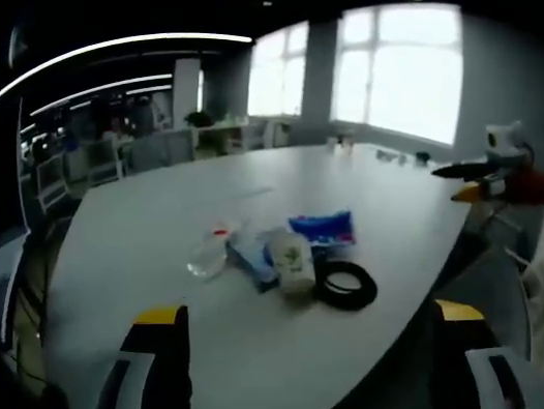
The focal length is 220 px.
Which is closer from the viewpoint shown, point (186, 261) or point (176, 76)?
point (186, 261)

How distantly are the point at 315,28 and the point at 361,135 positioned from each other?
1969mm

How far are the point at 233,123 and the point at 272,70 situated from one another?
1344mm

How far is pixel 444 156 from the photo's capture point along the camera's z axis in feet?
5.708

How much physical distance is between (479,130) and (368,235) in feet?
6.928

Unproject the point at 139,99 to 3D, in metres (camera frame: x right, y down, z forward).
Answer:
(-1.687, -1.280, 2.127)

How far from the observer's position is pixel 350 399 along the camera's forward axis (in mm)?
177

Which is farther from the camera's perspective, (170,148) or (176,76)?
(176,76)

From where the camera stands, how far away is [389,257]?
40.4cm

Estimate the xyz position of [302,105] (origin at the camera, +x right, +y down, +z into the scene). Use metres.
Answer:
(0.448, -1.597, 3.250)

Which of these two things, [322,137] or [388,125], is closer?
[388,125]

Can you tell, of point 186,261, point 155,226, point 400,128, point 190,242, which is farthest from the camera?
point 400,128

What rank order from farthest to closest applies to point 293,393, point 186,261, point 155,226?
point 155,226 → point 186,261 → point 293,393

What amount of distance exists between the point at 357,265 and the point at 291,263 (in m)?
0.143

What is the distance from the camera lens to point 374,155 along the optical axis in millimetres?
1419

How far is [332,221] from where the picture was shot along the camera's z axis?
0.443m

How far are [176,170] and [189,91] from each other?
16.590 feet

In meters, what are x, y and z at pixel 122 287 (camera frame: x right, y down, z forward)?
(-0.287, 0.147, 0.320)

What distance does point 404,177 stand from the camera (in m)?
0.957

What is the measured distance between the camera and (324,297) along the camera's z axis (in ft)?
1.041

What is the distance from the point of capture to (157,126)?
7.922 ft

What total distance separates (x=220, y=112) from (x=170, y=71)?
1946 mm

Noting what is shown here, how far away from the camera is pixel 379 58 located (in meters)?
2.026
